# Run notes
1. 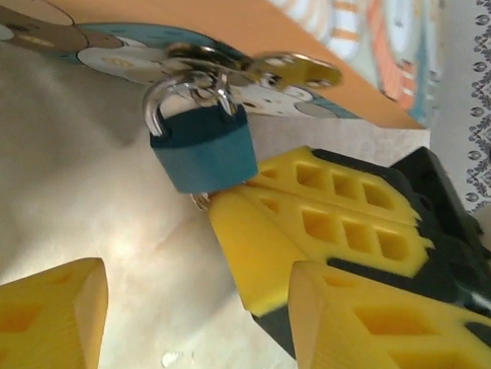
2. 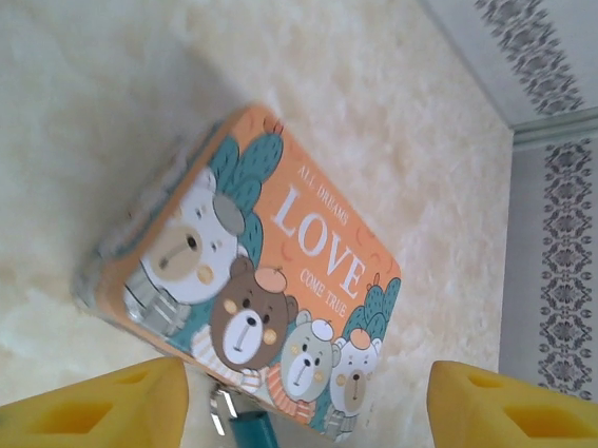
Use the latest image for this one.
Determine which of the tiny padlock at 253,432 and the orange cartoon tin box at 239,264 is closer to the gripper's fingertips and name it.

the orange cartoon tin box

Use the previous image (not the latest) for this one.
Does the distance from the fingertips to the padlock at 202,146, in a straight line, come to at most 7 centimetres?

yes

